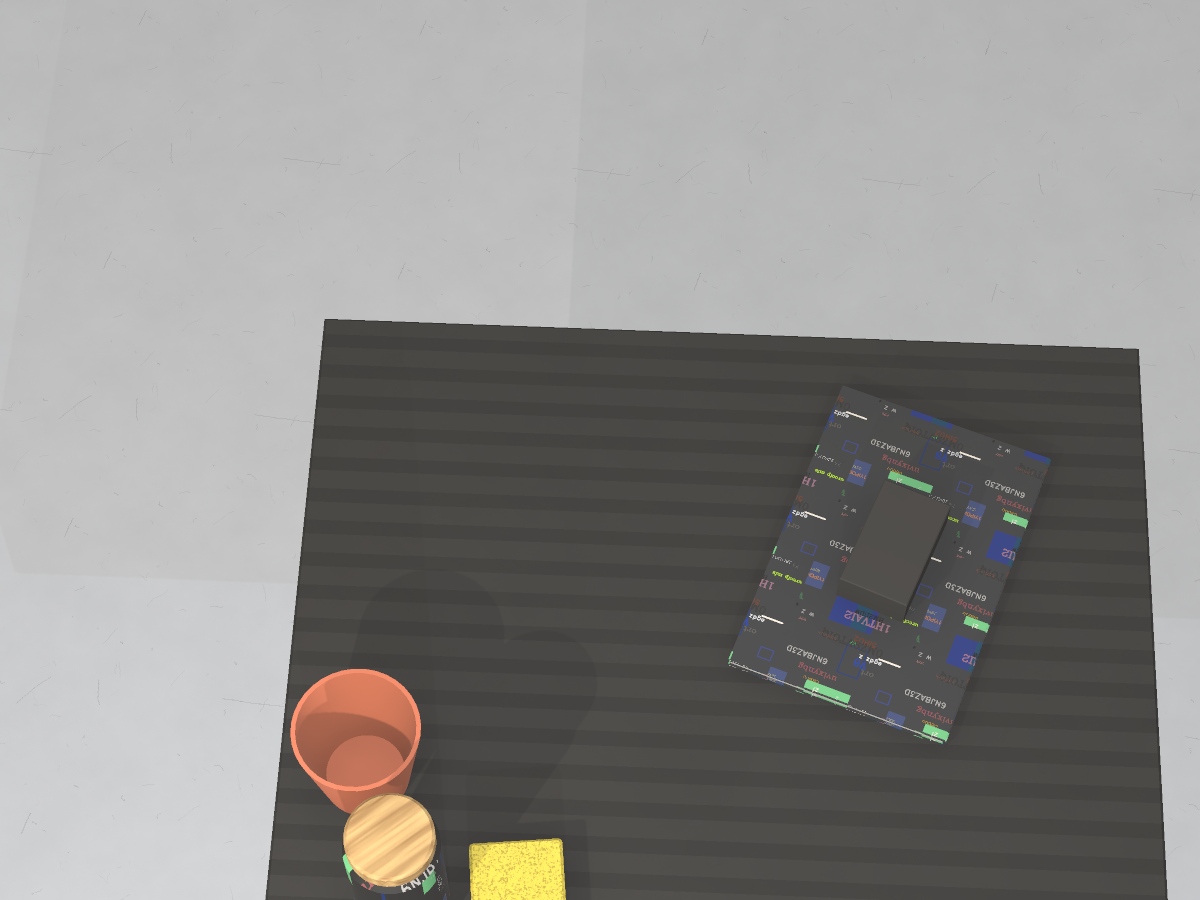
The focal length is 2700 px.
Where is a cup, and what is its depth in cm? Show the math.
Location: (356, 736)
Endpoints: (297, 759), (419, 715)
Size in pixels = √((419 − 297)² + (759 − 715)²) = 130 px
True size ≈ 8.3 cm
Distance = focal length × true size ÷ size in pixels = 2700 × 8.3 ÷ 130 = 172.4 cm
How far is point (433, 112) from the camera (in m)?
2.866
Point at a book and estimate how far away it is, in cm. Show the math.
Location: (949, 596)
Endpoints: (785, 523), (997, 602)
Size in pixels = √((997 − 785)² + (602 − 523)²) = 226 px
True size ≈ 15.6 cm
Distance = focal length × true size ÷ size in pixels = 2700 × 15.6 ÷ 226 = 186.4 cm
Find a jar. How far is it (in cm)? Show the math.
Location: (394, 851)
Endpoints: (342, 846), (441, 846)
Size in pixels = 441 − 342 = 99 px
True size ≈ 6.0 cm
Distance = focal length × true size ÷ size in pixels = 2700 × 6.0 ÷ 99 = 163.6 cm
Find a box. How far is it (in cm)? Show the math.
Location: (893, 550)
Endpoints: (867, 607), (918, 493)
Size in pixels = √((918 − 867)² + (607 − 493)²) = 125 px
True size ≈ 8.8 cm
Distance = focal length × true size ÷ size in pixels = 2700 × 8.8 ÷ 125 = 190.1 cm
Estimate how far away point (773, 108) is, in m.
2.868
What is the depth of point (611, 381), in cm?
194.7
